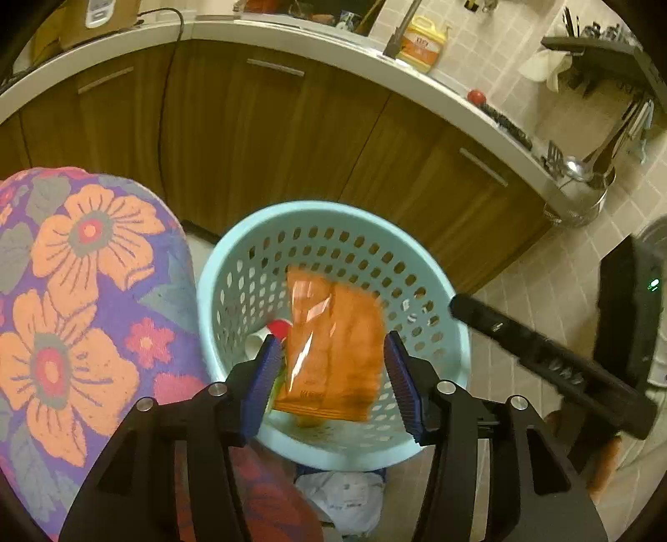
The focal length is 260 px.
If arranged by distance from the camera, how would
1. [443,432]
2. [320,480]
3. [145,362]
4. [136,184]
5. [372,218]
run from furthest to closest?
[320,480] → [372,218] → [136,184] → [145,362] → [443,432]

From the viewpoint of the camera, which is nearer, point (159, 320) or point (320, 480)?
point (159, 320)

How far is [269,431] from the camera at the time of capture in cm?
14.2

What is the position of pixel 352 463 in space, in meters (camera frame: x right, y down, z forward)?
(0.013, 0.132, 0.145)

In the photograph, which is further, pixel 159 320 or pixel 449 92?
pixel 449 92

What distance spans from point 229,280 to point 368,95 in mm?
450

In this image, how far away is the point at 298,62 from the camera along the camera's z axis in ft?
1.289

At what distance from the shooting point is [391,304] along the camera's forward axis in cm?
35.2

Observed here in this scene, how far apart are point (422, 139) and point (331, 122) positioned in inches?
7.94

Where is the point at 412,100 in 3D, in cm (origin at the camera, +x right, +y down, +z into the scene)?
(15.3, -34.4, 39.9)

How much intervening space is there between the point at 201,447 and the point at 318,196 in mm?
659

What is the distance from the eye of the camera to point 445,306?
10.97 inches

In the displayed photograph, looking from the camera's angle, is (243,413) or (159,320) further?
(159,320)

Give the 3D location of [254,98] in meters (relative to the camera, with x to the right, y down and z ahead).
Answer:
(-0.186, -0.418, 0.477)

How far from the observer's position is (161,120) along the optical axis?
46.5 centimetres

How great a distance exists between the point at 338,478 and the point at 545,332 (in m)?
0.671

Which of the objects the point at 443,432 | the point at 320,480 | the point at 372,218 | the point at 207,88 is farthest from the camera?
the point at 320,480

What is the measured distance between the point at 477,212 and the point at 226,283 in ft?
1.910

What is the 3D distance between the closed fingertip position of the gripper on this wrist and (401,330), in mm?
233

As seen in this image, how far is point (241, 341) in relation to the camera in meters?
0.346

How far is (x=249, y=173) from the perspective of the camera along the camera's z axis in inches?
25.63

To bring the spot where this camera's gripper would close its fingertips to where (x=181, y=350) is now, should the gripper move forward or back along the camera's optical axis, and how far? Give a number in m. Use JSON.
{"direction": "back", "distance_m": 0.021}

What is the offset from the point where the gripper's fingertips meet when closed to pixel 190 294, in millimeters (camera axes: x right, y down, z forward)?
(-92, -23, 16)

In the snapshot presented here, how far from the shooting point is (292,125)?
51.6 centimetres

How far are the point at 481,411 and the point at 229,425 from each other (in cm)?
7.9

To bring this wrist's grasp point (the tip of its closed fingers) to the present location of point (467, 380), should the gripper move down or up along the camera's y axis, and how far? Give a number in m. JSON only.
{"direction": "down", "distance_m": 0.070}

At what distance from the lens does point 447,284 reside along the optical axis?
0.944 ft
